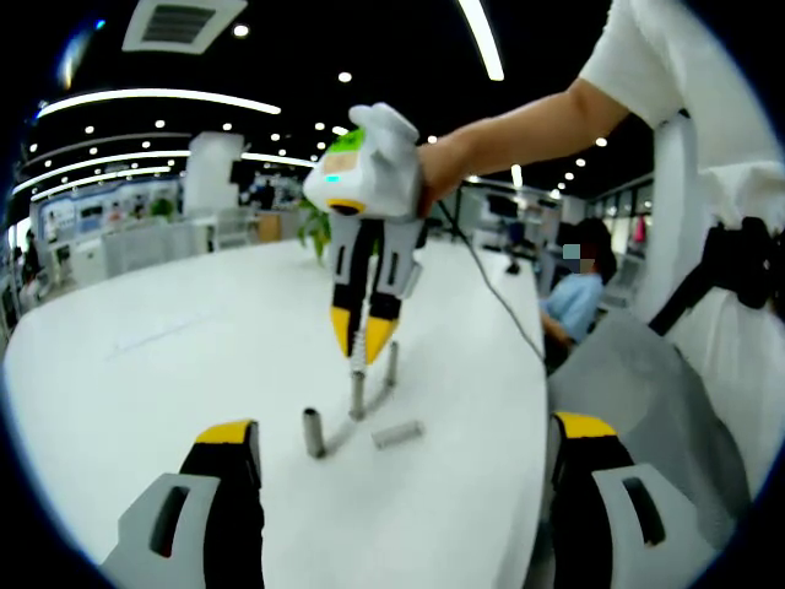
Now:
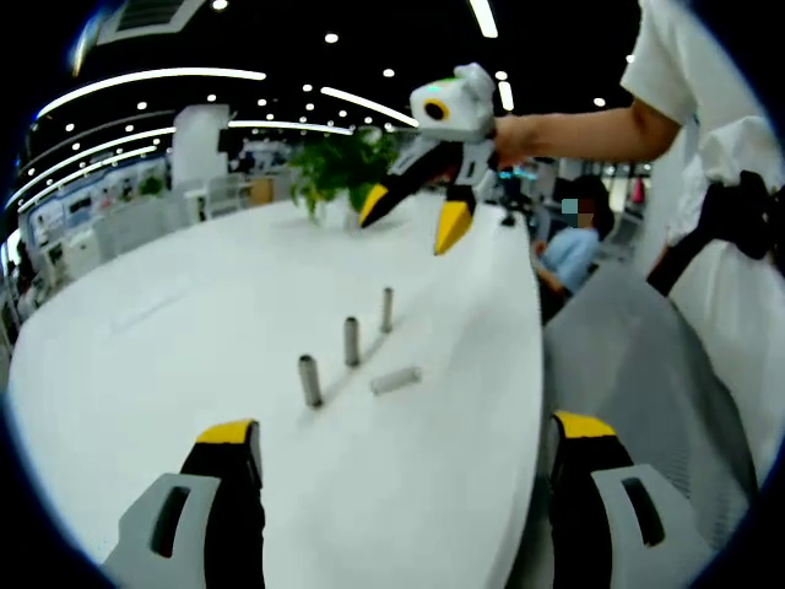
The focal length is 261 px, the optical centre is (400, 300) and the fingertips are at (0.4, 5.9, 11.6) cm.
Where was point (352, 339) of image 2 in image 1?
[357, 392]
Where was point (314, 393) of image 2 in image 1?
[317, 444]
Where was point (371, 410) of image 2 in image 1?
[374, 463]
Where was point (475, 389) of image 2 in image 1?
[478, 443]
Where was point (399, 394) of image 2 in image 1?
[403, 449]
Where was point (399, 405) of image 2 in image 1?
[402, 460]
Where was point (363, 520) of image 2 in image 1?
[364, 566]
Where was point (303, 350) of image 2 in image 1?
[307, 402]
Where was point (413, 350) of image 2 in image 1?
[417, 404]
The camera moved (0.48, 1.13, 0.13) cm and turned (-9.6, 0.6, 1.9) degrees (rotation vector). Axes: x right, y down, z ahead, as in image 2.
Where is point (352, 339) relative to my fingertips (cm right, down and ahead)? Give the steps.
Same point in image 1: (357, 392)
Lens distortion: small
With the camera's turn undone = (357, 392) rotated by (9.6, -0.6, -1.9) degrees = (358, 347)
Shift in y = 347 - 339 = 8 px, too small to triangulate
Depth ~ 25.3 cm
Right of the camera = (x - centre x) * depth / focal length = (352 - 400) * 25.3 / 261 = -4.7 cm
Down from the camera = (y - centre y) * depth / focal length = (339 - 300) * 25.3 / 261 = 3.8 cm
From the fingertips = (right, down, depth) - fingertips = (-4.7, 3.8, 25.3) - (0.4, 5.9, 11.6) = (-5.1, -2.1, 13.7) cm
Is that point where the fingertips would close? no
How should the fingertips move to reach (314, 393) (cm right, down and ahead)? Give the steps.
Same point in image 1: (317, 444)
Lens distortion: too large to triangulate
Depth ~ 20.8 cm
Right of the camera ~ -7.4 cm
Down from the camera ~ 8.0 cm
From the fingertips = (right, down, depth) - fingertips = (-7.4, 8.0, 20.8) - (0.4, 5.9, 11.6) = (-7.8, 2.1, 9.2) cm
Is that point where the fingertips would close? no
